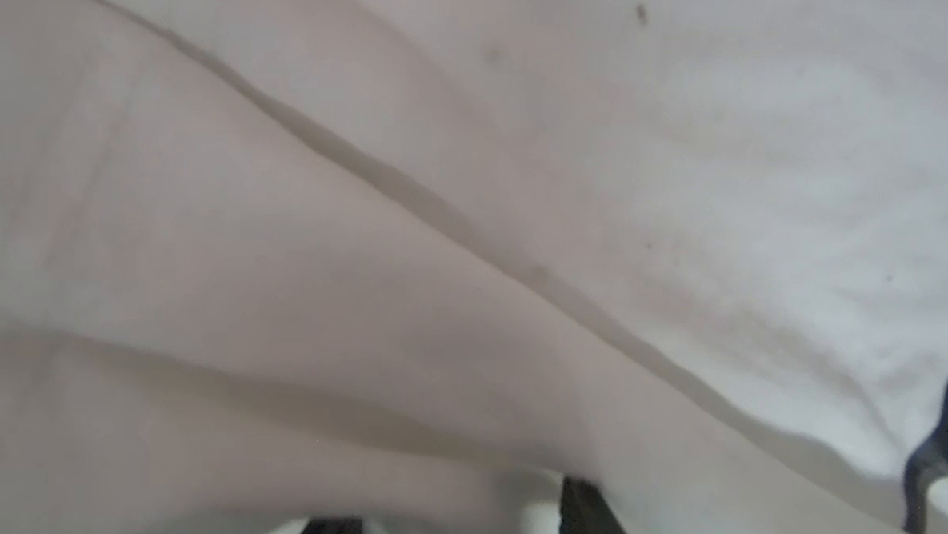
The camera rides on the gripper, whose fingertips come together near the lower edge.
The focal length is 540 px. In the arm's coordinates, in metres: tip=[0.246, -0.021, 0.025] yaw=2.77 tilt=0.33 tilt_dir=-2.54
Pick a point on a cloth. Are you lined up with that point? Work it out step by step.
Cloth: at (560, 90)
Spot straight below the gripper: (445, 460)
Offset right in the image: about 0.022 m
Offset up in the image: about 0.069 m
Image right, in the arm's axes = (cos(yaw), sin(yaw)) = (cos(2.77), sin(2.77)) = (-0.932, 0.363)
Image up, in the arm's axes = (-sin(yaw), cos(yaw)) = (-0.363, -0.932)
Move = offset right * image right + offset up * image up = 0.022 * (-0.932, 0.363) + 0.069 * (-0.363, -0.932) = (-0.046, -0.056) m
New position = tip + move = (0.246, -0.021) + (-0.046, -0.056) = (0.200, -0.077) m
Length of the move = sqrt((-0.046)^2 + (-0.056)^2) = 0.072 m
Lined up (within 0.02 m)? 0.072 >= 0.02, so no
